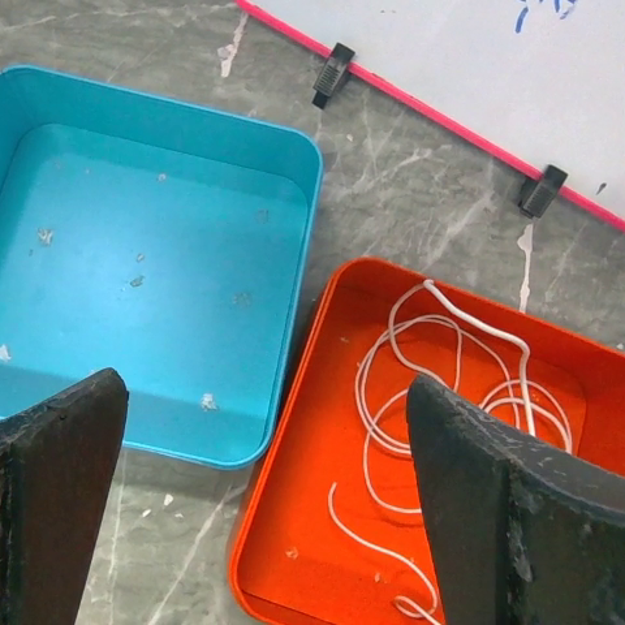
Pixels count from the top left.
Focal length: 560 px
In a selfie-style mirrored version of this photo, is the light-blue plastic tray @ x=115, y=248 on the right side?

yes

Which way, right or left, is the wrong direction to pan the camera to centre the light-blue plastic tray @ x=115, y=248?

right

